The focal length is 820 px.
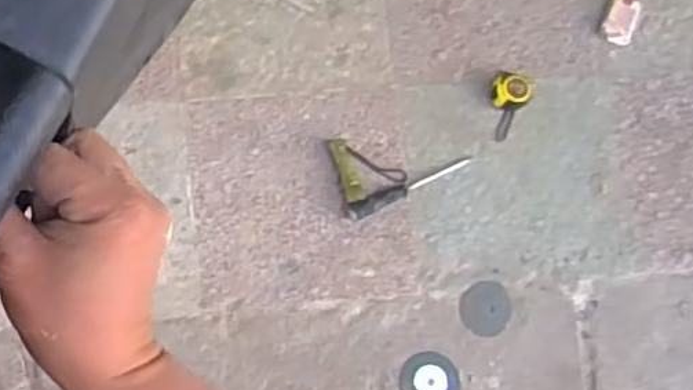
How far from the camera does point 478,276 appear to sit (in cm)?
155.2

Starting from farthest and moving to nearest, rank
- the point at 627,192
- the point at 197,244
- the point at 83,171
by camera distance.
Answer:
the point at 627,192 → the point at 197,244 → the point at 83,171

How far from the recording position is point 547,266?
5.154 feet

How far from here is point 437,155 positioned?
154.7cm

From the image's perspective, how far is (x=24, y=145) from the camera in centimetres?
35.1

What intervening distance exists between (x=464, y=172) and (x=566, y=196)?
18.8 cm

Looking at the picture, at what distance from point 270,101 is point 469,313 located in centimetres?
51.8

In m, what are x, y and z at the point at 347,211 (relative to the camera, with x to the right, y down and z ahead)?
(-0.002, 0.031, 1.484)

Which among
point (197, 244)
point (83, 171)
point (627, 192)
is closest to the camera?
point (83, 171)

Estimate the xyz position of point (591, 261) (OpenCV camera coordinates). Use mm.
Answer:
(426, 124, 1587)

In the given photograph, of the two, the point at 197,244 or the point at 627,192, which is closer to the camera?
the point at 197,244

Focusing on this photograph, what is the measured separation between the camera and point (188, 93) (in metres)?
1.461

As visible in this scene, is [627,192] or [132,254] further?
[627,192]

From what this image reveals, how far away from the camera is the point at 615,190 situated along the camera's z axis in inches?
64.24

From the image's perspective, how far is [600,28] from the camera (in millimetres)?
1690

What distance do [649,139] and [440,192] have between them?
0.413 m

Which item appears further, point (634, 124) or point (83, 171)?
point (634, 124)

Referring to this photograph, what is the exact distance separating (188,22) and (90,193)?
1.164 meters

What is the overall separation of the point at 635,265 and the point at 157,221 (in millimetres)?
1361

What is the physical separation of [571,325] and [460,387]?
227 millimetres

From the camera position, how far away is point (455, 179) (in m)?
1.561

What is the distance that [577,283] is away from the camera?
1574 mm

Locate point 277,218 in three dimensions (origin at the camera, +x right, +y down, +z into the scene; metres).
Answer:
(-0.123, 0.042, 1.464)
